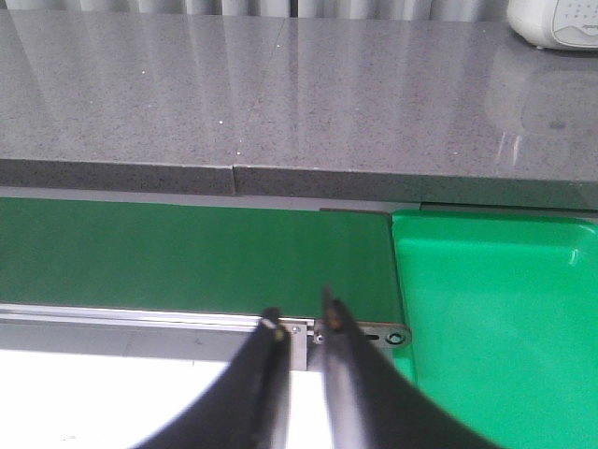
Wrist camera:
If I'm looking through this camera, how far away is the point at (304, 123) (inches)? 24.2 in.
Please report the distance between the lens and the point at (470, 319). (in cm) 47.3 cm.
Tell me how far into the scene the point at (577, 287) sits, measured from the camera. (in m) 0.513 m.
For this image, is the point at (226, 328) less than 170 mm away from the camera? No.
